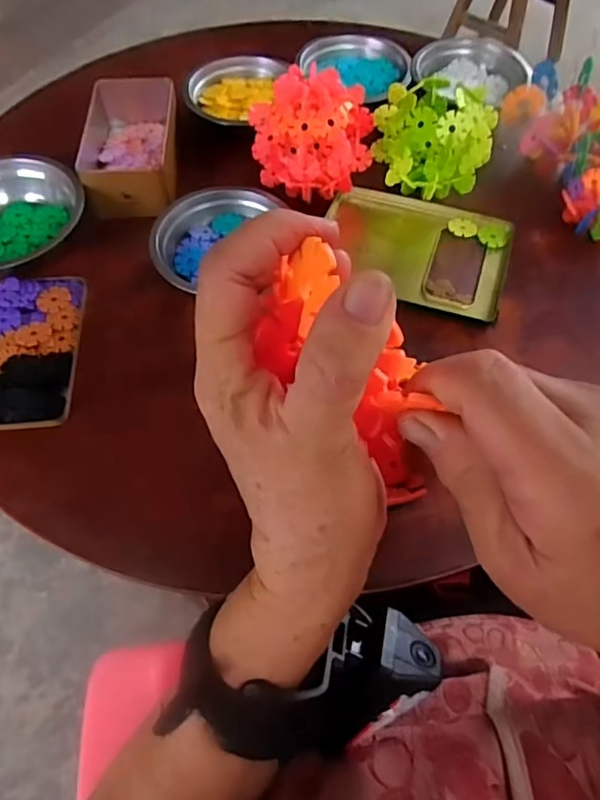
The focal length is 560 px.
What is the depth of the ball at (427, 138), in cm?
59.1
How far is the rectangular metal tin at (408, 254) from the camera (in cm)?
59.3
